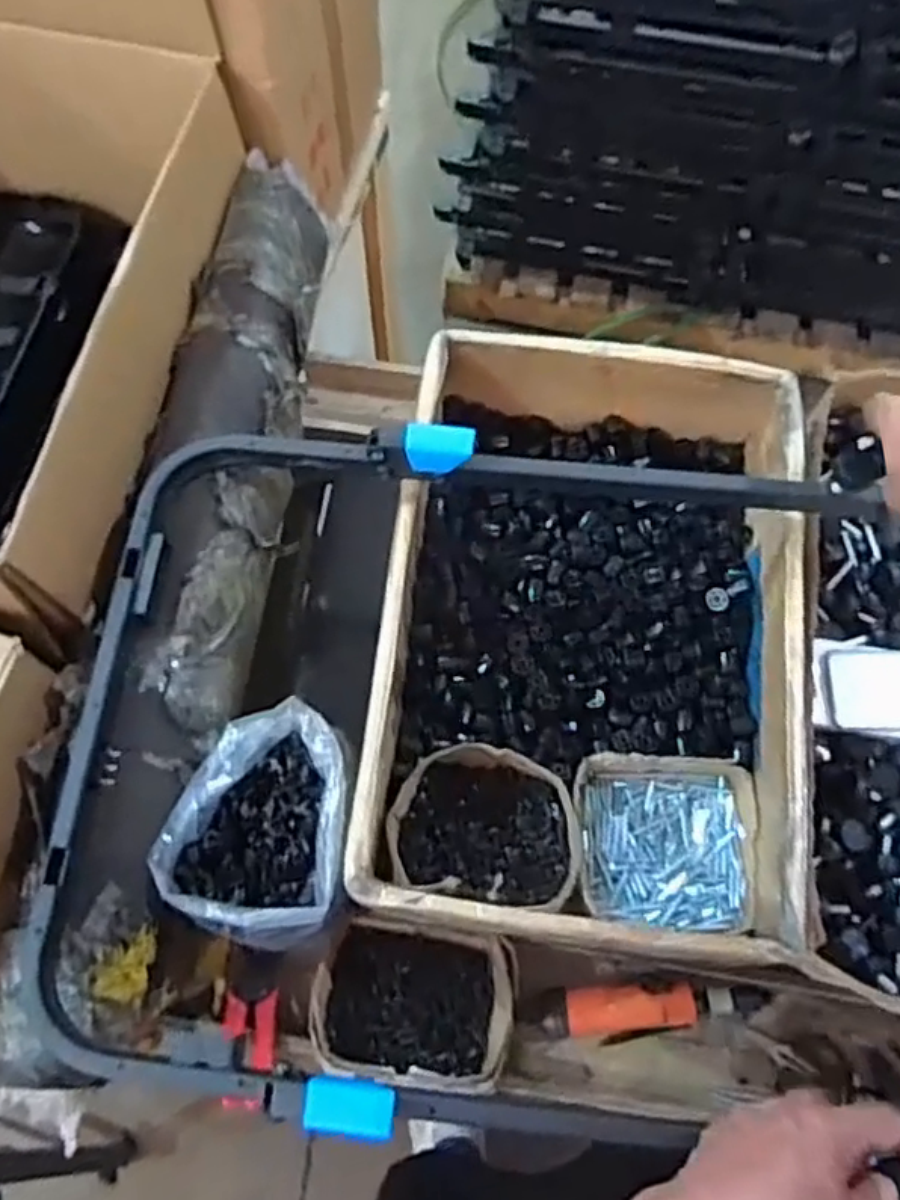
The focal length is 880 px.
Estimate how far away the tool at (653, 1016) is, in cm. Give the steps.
Opposite edges: (543, 1018), (761, 1007)
True span across the line of sight ≈ 19.8 cm
Span in pixels = √((761 − 543)² + (1018 − 1007)²) = 218 px
Depth = focal length × true span / span in pixels = 880 × 19.8 / 218 = 79.9 cm
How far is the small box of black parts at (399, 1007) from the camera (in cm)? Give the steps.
Opposite edges: (309, 1003), (515, 1003)
True span across the line of sight ≈ 18.0 cm
Span in pixels = 515 − 309 = 206 px
Depth = focal length × true span / span in pixels = 880 × 18.0 / 206 = 76.9 cm
